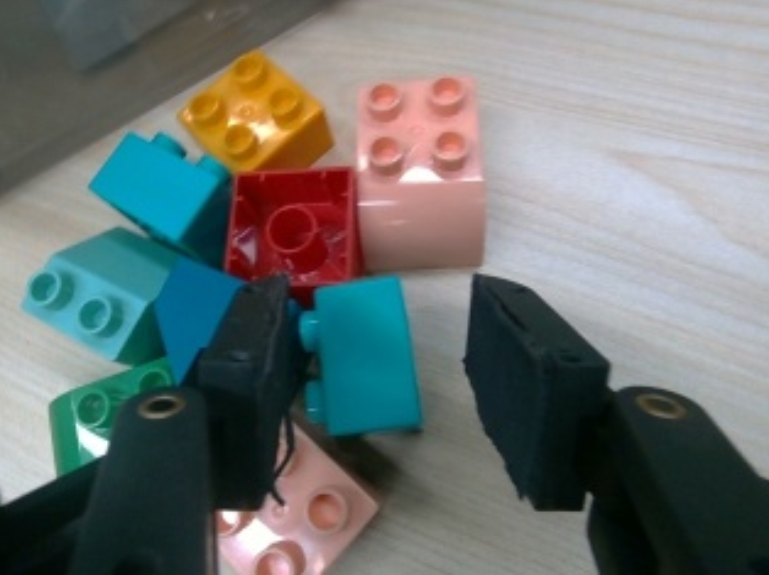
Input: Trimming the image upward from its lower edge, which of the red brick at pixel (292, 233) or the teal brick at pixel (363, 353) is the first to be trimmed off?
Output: The teal brick.
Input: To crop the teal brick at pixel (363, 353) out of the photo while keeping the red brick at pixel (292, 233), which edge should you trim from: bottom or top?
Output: Bottom.
